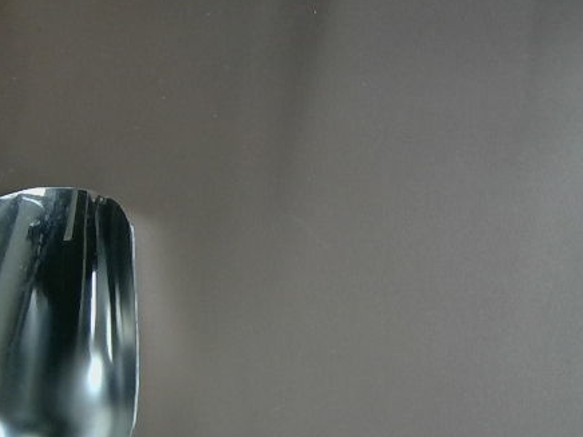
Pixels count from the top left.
what depth is the spot at (x=71, y=126) at
Use inches. Number only.
11.8

what depth is the scoop seen at (x=24, y=360) at
Use inches. Number only.
10.7

what depth is the spot at (x=4, y=302) at
Use inches. Number only.
10.8

what depth is the spot at (x=159, y=170) at
Use inches. Number only.
11.8

